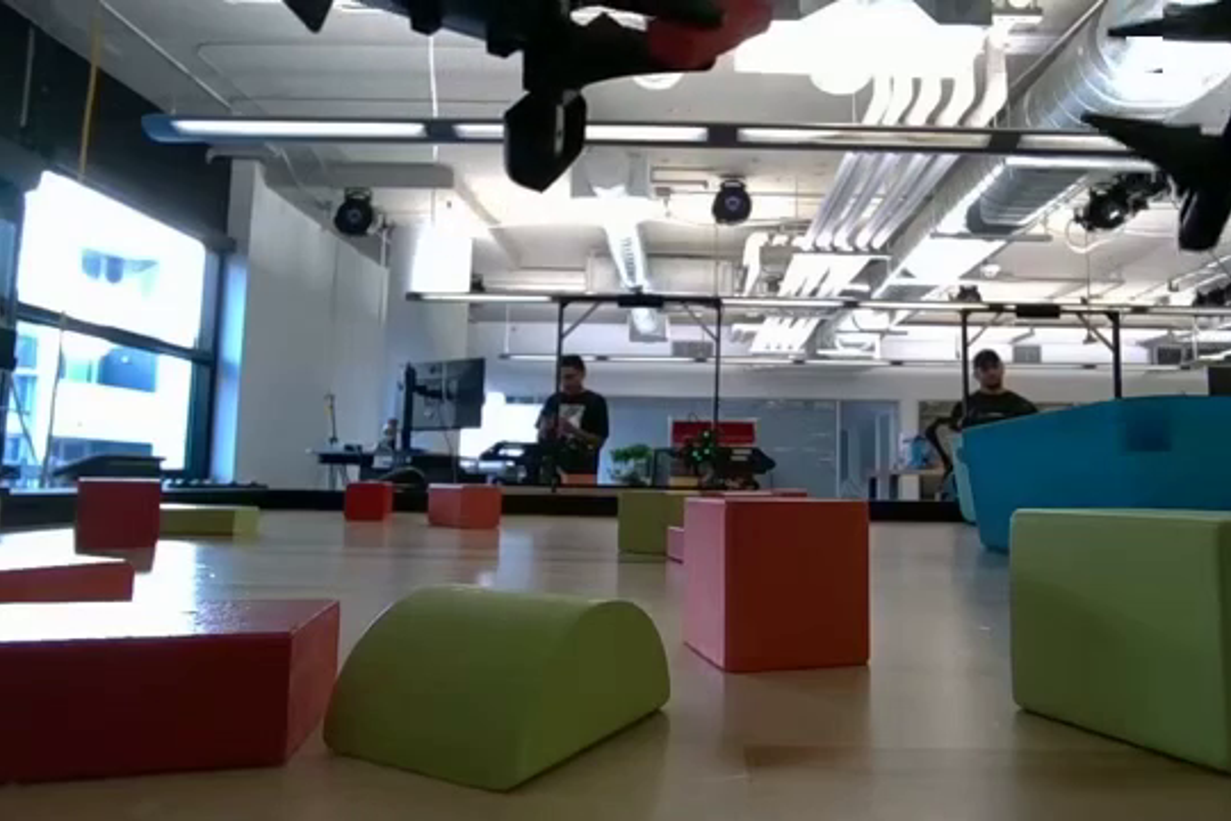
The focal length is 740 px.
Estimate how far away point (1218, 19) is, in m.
0.398
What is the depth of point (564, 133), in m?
0.439
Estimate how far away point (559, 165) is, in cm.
41.8
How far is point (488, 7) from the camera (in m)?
0.347
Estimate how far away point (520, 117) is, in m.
0.388
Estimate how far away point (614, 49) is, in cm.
35.1
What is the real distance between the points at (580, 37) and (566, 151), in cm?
8.1
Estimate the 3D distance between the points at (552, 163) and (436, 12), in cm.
9.1
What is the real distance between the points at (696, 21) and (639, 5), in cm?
2.7
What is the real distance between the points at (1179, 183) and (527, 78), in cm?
38.5
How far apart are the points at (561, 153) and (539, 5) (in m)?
0.085
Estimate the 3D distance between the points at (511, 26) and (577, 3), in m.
0.074
